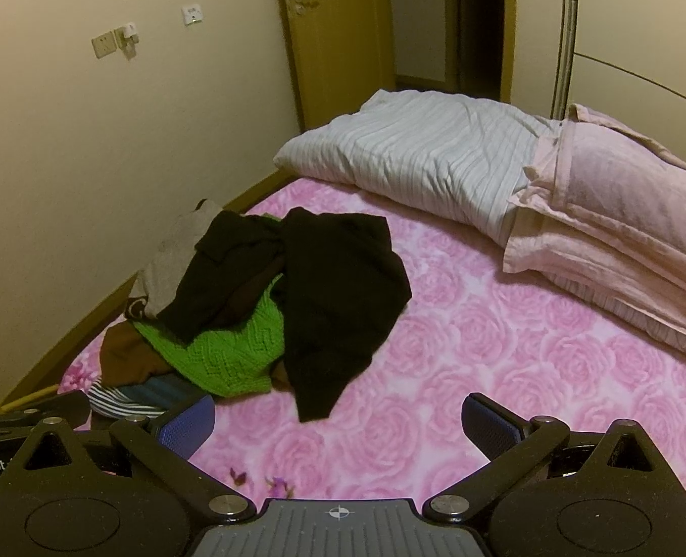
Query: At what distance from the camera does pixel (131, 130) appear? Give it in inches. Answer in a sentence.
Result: The z-distance from the camera to pixel (131, 130) is 46.8 inches.
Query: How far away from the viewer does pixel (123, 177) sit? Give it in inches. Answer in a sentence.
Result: Relative to the camera, pixel (123, 177) sits at a depth of 49.3 inches.
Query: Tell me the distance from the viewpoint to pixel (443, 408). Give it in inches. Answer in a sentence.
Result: The range from the camera to pixel (443, 408) is 20.8 inches.
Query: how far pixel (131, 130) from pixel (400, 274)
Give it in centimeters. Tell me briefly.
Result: Straight-line distance, pixel (131, 130) to pixel (400, 274): 119.0 centimeters.
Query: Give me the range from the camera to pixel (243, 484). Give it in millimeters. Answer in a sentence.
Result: Looking through the camera, pixel (243, 484) is about 450 millimeters away.
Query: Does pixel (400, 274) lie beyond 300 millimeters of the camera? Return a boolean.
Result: true
